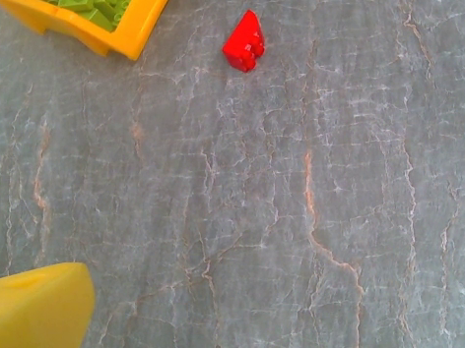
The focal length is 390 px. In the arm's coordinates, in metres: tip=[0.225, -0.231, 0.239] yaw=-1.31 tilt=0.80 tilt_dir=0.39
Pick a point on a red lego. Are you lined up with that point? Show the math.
Red lego: at (244, 46)
Where the gripper would land, going straight down: (323, 276)
Offset right in the picture ≈ -0.061 m
Offset up in the picture ≈ 0.195 m
Picture right, in the arm's axes = (cos(yaw), sin(yaw)) = (cos(-1.31), sin(-1.31)) = (0.258, -0.966)
Picture up, in the arm's axes = (-sin(yaw), cos(yaw)) = (0.966, 0.258)
Move = offset right * picture right + offset up * picture up = -0.061 * (0.258, -0.966) + 0.195 * (0.966, 0.258) = (0.173, 0.109) m
New position = tip + move = (0.225, -0.231) + (0.173, 0.109) = (0.398, -0.122) m
Distance to move = sqrt(0.173^2 + 0.109^2) = 0.204 m
Lined up (within 0.02 m)? 0.204 >= 0.02, so no
